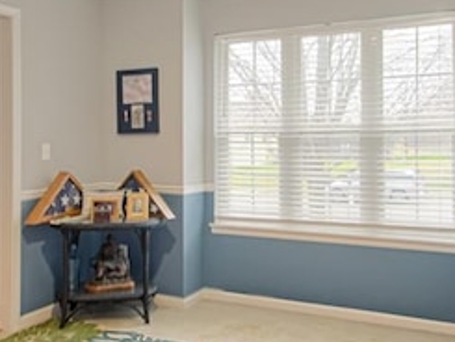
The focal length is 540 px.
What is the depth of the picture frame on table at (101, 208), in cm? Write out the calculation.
Endpoints: (84, 206), (123, 206)
Physical size ≈ 27.1 cm
Apparent size = 123 − 84 = 39 px
Depth = focal length × physical size ÷ apparent size = 540 × 27.1 ÷ 39 = 375.2 cm
